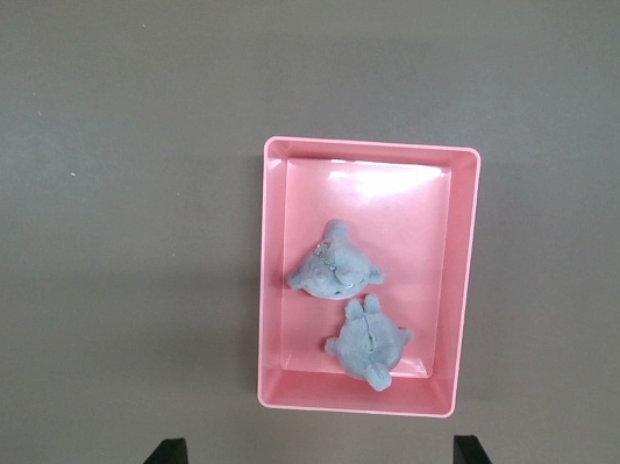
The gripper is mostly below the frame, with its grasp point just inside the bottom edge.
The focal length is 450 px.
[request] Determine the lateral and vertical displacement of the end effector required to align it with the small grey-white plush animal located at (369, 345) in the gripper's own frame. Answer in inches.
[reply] 1.5 to the right; 2.7 down
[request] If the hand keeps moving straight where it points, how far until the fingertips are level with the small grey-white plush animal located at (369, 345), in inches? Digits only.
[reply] 15.6
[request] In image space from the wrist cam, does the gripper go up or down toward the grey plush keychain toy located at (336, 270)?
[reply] up
